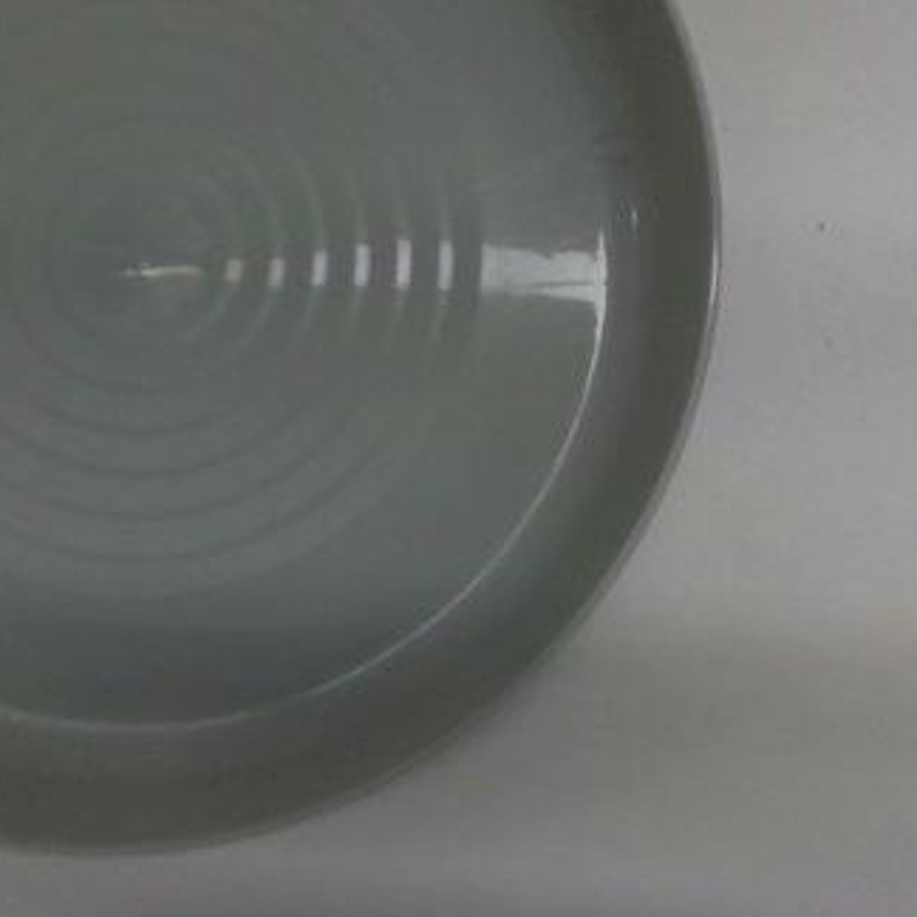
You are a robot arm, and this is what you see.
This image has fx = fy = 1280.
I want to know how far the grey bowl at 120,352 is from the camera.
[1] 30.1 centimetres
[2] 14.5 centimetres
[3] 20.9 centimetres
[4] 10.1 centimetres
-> 3
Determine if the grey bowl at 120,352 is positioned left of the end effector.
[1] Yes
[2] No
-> 1
